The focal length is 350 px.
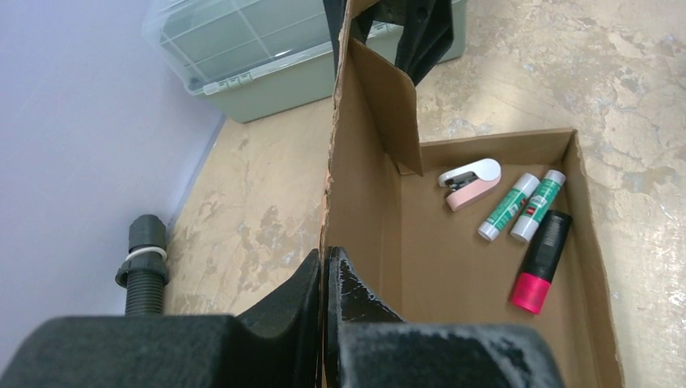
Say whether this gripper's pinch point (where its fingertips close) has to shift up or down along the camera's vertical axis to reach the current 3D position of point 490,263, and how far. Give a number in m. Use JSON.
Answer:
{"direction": "down", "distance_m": 0.047}

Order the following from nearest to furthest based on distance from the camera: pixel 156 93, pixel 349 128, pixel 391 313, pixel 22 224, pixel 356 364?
pixel 356 364 < pixel 391 313 < pixel 349 128 < pixel 22 224 < pixel 156 93

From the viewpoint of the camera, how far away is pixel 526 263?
1.135ft

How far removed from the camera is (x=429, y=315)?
1.211 ft

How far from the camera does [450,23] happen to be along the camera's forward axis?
0.258m

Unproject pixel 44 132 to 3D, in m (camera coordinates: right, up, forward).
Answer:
(-0.395, 0.084, 0.447)

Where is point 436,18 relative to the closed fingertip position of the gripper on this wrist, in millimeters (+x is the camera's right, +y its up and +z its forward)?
(73, 156, 107)

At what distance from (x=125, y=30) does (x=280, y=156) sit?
0.961 feet

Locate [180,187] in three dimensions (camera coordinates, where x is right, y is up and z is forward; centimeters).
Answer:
(-30.0, 1.8, 61.8)

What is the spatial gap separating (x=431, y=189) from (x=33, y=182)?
50.7cm

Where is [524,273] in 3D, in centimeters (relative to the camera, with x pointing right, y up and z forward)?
(17.4, -7.5, 34.0)

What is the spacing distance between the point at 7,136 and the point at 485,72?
0.616 metres

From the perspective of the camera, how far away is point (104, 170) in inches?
20.17

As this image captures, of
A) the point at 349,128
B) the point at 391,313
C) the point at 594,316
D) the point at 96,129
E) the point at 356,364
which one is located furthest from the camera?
the point at 96,129

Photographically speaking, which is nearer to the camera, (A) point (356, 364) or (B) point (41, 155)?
(A) point (356, 364)

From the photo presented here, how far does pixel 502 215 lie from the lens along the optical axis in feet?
1.201

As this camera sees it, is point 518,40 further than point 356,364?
Yes

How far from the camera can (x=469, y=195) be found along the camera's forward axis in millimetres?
383

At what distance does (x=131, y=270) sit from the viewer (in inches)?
19.28

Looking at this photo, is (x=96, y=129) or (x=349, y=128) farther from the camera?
(x=96, y=129)

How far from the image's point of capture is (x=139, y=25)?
52.8 centimetres

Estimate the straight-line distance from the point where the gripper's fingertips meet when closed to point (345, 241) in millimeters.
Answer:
28

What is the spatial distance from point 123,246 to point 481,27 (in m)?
0.651

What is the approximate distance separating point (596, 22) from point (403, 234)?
1.247ft

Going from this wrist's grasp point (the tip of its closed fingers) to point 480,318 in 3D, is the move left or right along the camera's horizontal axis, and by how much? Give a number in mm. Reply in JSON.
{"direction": "right", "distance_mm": 143}

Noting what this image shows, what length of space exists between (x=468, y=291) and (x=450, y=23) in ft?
0.844

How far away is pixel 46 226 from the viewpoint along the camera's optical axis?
0.459m
